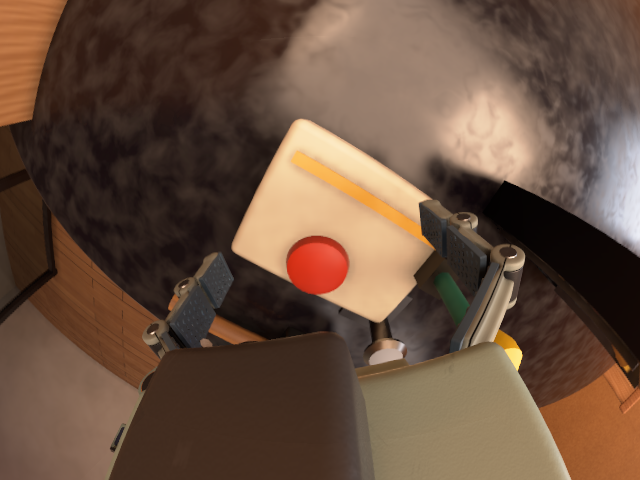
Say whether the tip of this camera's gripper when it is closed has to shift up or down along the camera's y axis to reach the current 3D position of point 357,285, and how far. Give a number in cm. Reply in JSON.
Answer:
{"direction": "down", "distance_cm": 4.2}

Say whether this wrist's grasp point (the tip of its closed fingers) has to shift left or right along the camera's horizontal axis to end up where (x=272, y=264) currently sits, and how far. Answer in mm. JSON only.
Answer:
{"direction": "left", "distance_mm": 45}

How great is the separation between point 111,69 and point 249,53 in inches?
7.79

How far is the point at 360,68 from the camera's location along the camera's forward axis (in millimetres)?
213

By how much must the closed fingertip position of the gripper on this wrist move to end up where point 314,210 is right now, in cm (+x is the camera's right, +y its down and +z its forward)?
(-0.5, -2.7, 4.4)

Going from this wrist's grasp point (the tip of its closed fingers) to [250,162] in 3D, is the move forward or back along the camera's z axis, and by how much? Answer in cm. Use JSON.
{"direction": "forward", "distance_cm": 8.6}

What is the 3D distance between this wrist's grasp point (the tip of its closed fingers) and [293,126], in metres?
0.095

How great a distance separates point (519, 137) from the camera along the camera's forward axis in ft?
0.740

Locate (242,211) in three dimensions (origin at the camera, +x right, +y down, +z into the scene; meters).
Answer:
(-0.087, -0.032, 0.283)

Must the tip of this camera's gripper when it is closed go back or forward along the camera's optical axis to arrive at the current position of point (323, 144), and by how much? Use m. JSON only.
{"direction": "forward", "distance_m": 0.020}

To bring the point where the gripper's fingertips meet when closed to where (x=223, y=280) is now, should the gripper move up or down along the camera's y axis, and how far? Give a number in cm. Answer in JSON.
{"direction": "down", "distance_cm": 2.6}

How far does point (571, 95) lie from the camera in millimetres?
187

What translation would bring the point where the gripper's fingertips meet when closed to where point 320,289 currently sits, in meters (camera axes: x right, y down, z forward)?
(0.000, 0.043, 0.061)

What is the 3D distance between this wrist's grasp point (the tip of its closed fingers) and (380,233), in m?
0.073

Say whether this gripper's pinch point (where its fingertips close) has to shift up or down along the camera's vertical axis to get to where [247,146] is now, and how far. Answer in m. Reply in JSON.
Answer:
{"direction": "up", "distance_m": 0.099}

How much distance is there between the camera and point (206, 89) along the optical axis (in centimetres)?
22.4

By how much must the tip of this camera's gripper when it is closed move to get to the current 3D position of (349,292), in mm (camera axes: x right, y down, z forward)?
(29, 50, 78)

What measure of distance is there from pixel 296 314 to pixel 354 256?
0.154 metres

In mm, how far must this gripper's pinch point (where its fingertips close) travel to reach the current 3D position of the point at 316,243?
45

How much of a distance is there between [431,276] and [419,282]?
1.4cm
